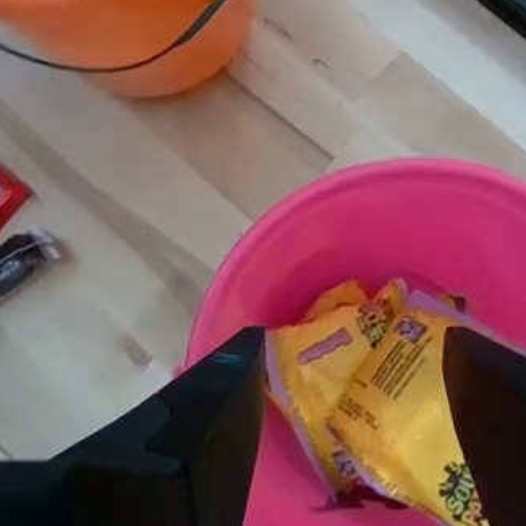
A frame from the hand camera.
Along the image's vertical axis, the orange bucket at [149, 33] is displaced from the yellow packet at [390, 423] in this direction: up.
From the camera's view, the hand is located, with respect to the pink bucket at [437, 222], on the left.
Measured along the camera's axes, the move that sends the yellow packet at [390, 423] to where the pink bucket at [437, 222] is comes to 17 mm right, 79 mm up and 8 mm back.
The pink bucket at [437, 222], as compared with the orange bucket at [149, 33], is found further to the right in the image.
